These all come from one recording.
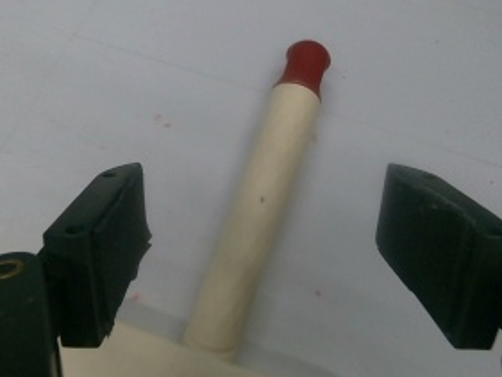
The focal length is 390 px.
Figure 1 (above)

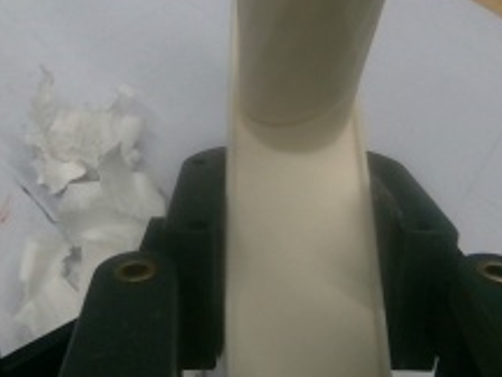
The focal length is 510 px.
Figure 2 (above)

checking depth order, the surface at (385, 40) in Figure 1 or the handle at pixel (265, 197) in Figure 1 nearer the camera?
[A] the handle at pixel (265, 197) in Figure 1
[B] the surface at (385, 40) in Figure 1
[A] the handle at pixel (265, 197) in Figure 1
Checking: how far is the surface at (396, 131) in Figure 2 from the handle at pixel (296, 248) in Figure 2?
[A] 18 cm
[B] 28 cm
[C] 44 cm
[A] 18 cm
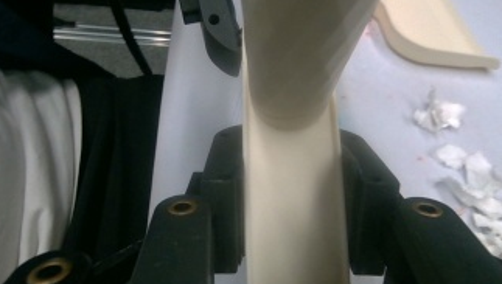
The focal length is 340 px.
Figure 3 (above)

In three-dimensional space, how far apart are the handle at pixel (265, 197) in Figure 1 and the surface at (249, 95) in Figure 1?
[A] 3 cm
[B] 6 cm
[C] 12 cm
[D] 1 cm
[B] 6 cm
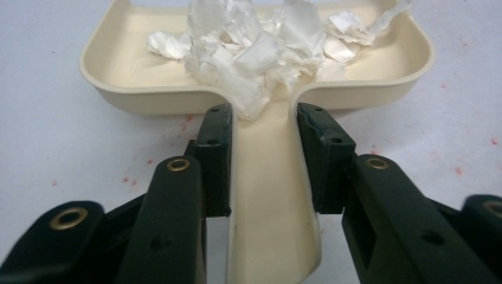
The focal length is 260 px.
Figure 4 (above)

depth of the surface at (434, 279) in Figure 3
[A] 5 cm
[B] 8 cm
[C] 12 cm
[A] 5 cm
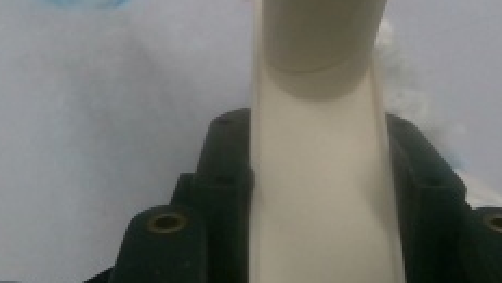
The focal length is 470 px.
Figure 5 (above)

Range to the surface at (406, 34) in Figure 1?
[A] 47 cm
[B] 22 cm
[B] 22 cm
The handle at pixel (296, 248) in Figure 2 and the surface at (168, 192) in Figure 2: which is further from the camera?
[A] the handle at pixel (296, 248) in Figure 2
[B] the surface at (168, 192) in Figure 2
[B] the surface at (168, 192) in Figure 2
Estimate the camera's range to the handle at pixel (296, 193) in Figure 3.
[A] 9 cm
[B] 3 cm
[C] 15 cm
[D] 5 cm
[A] 9 cm
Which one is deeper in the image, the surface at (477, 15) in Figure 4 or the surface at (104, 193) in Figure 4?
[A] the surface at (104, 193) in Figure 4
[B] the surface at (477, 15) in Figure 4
[B] the surface at (477, 15) in Figure 4
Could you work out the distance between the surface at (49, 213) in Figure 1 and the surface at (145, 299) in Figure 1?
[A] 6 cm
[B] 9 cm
[A] 6 cm
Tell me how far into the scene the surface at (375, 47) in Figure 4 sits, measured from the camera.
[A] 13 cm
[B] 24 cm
[A] 13 cm
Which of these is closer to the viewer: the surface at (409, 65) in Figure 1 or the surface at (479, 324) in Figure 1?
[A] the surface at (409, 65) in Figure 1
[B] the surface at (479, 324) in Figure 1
[B] the surface at (479, 324) in Figure 1
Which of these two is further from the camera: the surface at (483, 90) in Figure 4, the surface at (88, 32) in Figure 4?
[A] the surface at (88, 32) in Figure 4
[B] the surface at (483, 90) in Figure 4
[A] the surface at (88, 32) in Figure 4
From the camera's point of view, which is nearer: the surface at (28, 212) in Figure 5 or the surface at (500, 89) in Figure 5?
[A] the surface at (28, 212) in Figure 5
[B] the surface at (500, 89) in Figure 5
[A] the surface at (28, 212) in Figure 5
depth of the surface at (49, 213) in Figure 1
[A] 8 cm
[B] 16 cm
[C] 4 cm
[B] 16 cm
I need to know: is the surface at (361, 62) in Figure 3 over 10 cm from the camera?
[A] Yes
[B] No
[A] Yes
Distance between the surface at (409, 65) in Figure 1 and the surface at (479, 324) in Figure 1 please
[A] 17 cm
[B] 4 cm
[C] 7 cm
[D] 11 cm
[A] 17 cm
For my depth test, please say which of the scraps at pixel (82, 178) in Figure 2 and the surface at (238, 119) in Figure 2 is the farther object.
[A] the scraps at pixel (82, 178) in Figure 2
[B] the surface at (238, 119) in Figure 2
[A] the scraps at pixel (82, 178) in Figure 2
